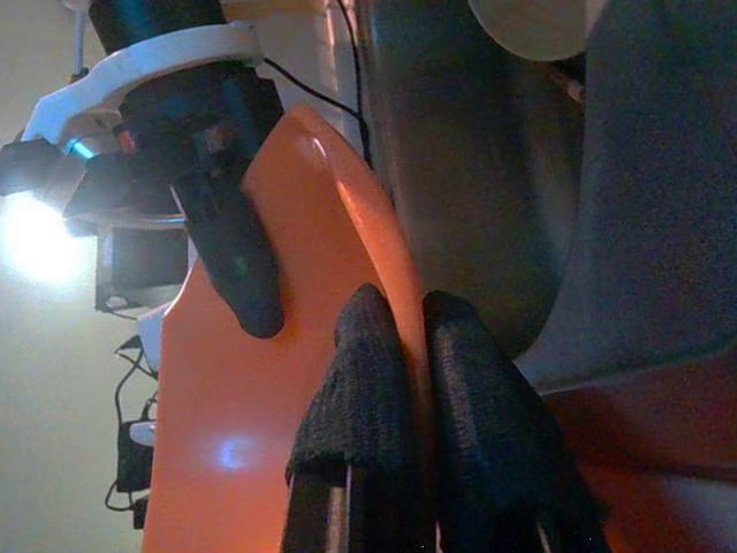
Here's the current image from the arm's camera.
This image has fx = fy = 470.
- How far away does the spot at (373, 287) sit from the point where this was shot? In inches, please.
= 3.5
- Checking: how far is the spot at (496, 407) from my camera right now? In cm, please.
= 6.2
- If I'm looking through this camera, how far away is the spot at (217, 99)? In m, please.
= 0.164
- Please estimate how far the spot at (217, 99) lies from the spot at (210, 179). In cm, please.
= 2.8
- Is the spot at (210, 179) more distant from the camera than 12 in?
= No
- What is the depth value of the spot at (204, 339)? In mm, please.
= 222
